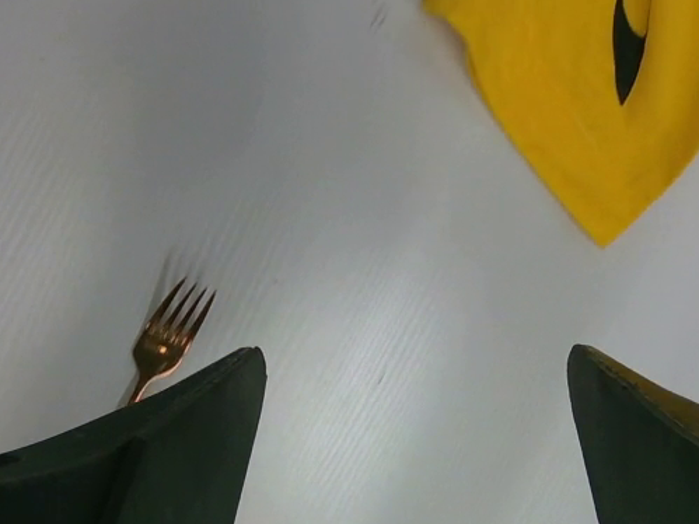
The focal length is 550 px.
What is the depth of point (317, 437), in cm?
31.9
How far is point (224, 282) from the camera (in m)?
0.281
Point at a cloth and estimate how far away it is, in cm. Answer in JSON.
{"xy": [610, 59], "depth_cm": 32.7}
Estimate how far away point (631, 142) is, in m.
0.347
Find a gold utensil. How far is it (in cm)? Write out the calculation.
Position in the image: (165, 339)
Opposite edges: (141, 331), (184, 355)
Size in pixels = √((184 - 141)² + (355 - 331)²) = 49 px
Real size ≈ 2.4 cm
Distance = focal length × real size / size in pixels = 550 × 2.4 / 49 = 26.9 cm
